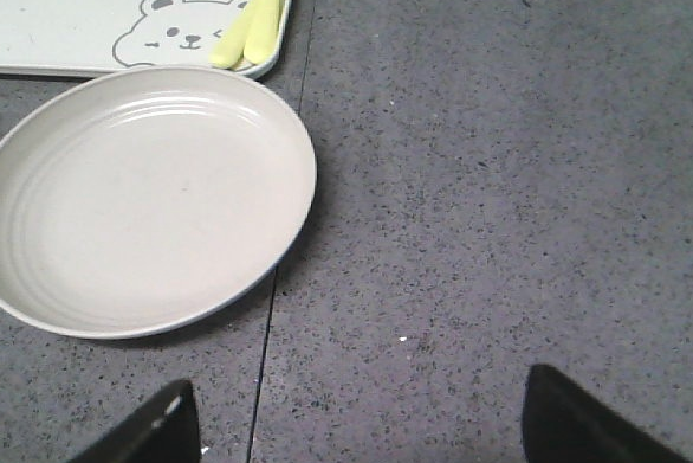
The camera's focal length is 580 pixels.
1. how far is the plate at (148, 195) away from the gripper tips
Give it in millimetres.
~284 millimetres.
